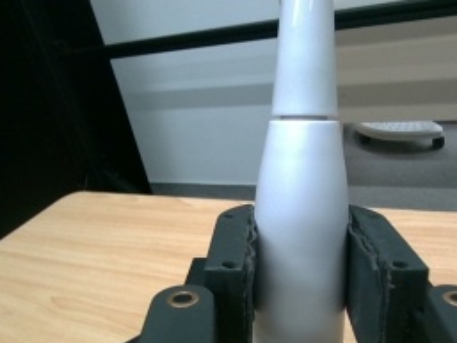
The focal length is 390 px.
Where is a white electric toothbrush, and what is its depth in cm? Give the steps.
Pixel: (303, 192)
Endpoints: (255, 212), (347, 213)
Size in pixels = √((347 − 255)² + (213 − 212)²) = 92 px
Physical size ≈ 2.3 cm
Depth = focal length × physical size ÷ size in pixels = 390 × 2.3 ÷ 92 = 9.7 cm
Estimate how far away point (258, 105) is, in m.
1.363
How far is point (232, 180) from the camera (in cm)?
160.1
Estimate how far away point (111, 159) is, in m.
1.442
